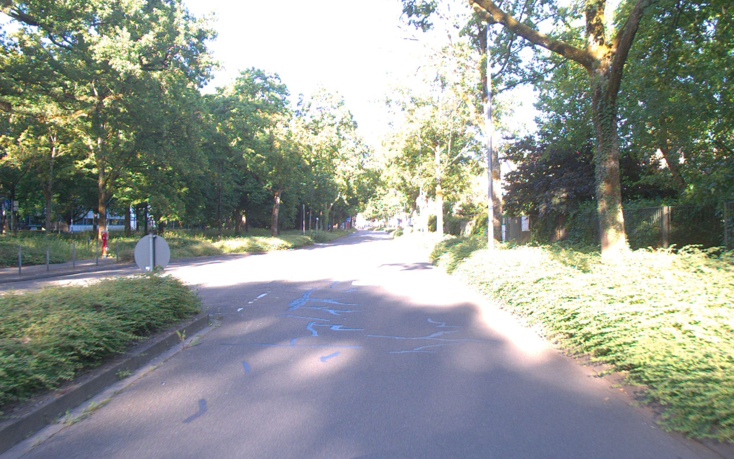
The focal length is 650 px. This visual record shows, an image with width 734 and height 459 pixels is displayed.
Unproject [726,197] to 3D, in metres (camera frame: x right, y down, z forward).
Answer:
(8.22, -0.70, 14.74)

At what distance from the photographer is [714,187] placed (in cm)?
1493

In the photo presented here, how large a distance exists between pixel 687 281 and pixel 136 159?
45103mm

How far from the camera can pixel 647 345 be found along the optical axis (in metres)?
6.04

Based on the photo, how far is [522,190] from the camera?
30182 millimetres

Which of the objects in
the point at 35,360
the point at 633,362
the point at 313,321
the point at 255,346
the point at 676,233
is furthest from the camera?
the point at 676,233

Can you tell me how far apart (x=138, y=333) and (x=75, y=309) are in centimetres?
115

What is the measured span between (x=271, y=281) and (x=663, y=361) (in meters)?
12.4

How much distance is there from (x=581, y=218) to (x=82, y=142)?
97.7 feet

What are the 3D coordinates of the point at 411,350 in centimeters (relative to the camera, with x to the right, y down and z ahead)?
(54, 139, 785)

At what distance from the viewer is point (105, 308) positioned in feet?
24.3

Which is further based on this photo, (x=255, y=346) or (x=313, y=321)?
(x=313, y=321)

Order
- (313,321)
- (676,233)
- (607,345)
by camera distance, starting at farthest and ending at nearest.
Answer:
(676,233), (313,321), (607,345)

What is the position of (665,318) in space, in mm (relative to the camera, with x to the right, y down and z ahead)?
(2736, 779, 5917)

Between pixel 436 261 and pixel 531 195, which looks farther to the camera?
pixel 531 195

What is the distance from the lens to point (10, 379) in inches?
194

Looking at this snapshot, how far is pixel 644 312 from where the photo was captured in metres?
6.25

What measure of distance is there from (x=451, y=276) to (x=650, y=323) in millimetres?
12330

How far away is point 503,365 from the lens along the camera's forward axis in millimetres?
7082

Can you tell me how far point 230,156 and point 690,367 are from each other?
44.6 m

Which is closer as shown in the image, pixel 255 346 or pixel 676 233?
pixel 255 346

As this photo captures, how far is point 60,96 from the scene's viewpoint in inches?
996

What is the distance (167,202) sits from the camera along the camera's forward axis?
40188 millimetres
